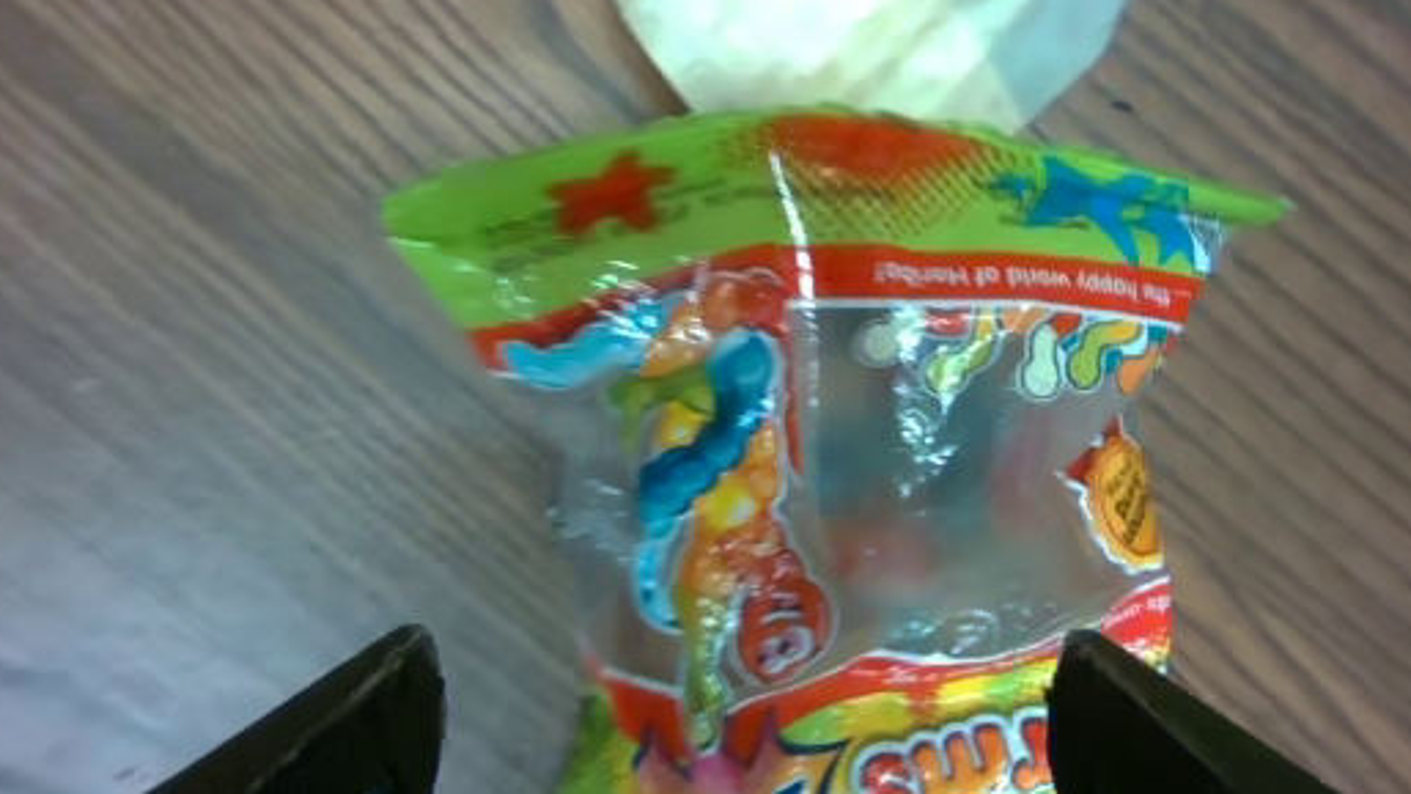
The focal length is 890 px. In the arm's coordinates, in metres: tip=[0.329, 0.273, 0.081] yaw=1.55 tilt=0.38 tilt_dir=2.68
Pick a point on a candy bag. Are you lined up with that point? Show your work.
Candy bag: at (830, 465)
Going straight down, the gripper lands at: (698, 561)
Error right in the picture ≈ 0.020 m
Error up in the picture ≈ 0.013 m
Picture right, in the arm's axes = (cos(yaw), sin(yaw)) = (cos(1.55), sin(1.55)) = (0.021, 1.000)
Picture up, in the arm's axes = (-sin(yaw), cos(yaw)) = (-1.000, 0.021)
Move = error right × picture right + error up × picture up = 0.020 × (0.021, 1.000) + 0.013 × (-1.000, 0.021) = (-0.013, 0.020) m
Target = tip + move = (0.329, 0.273) + (-0.013, 0.020) = (0.316, 0.293) m
Length of the move = √((-0.013)² + 0.020²) = 0.024 m
Lined up (within 0.02 m)? 0.024 ≥ 0.02, so no
